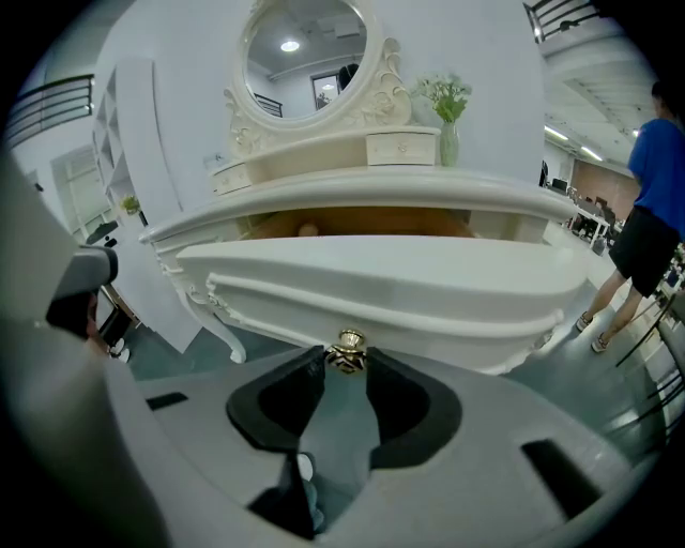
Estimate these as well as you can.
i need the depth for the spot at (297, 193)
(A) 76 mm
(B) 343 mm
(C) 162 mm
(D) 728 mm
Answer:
(C)
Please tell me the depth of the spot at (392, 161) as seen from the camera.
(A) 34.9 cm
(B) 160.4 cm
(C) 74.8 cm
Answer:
(A)
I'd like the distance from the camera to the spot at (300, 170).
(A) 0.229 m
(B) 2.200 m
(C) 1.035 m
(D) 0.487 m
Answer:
(D)
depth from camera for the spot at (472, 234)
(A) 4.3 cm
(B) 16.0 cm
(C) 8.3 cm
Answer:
(B)
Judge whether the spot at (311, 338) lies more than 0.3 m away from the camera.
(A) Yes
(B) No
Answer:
(B)
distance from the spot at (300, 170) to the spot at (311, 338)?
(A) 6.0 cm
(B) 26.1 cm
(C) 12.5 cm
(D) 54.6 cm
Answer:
(D)
